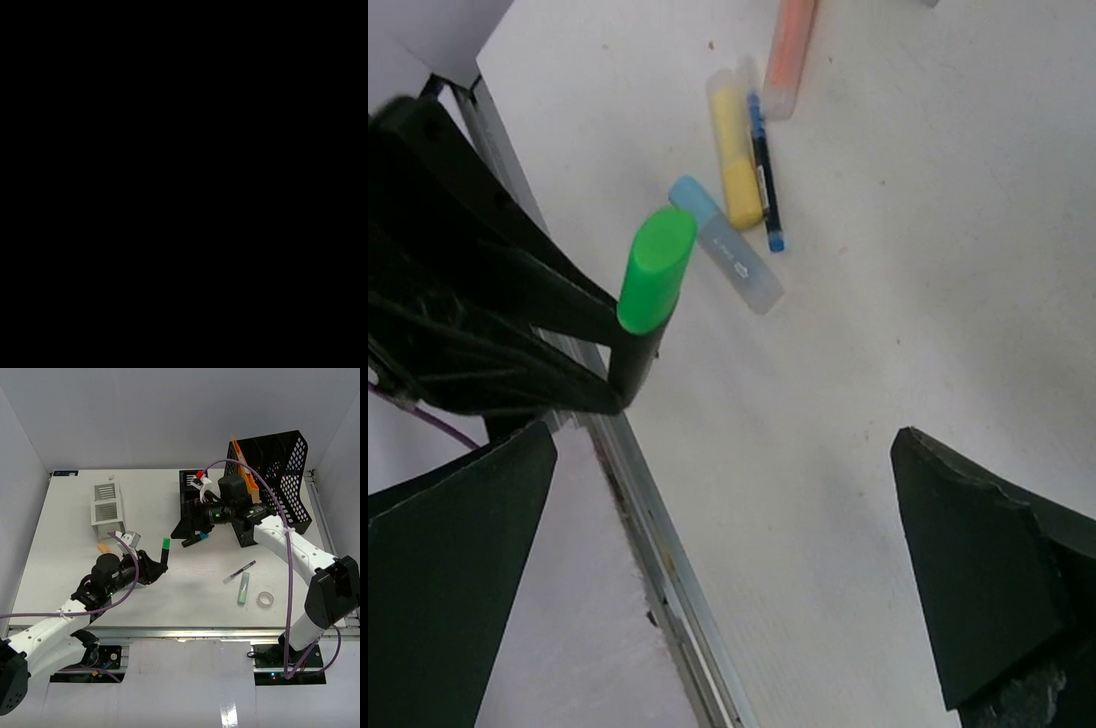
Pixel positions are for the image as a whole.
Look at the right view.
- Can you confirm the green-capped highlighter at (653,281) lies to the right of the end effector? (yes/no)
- No
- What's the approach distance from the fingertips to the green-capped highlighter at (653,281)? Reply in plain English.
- About 0.040 m along the axis.
